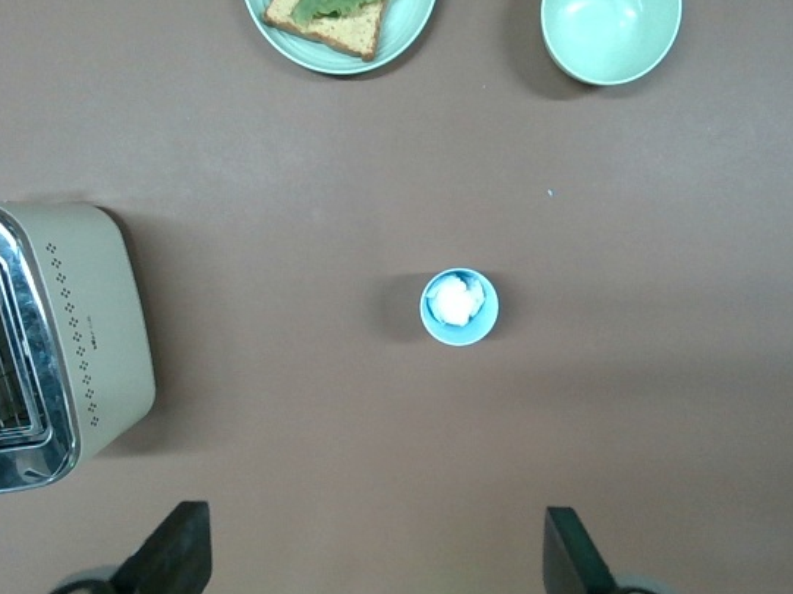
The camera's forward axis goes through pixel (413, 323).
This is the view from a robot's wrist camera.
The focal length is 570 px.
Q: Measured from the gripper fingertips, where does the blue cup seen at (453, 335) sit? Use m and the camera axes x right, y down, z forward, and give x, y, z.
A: 0.052, -0.050, 0.429
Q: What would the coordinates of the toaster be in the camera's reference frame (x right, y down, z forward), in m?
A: -0.307, 0.000, 0.467
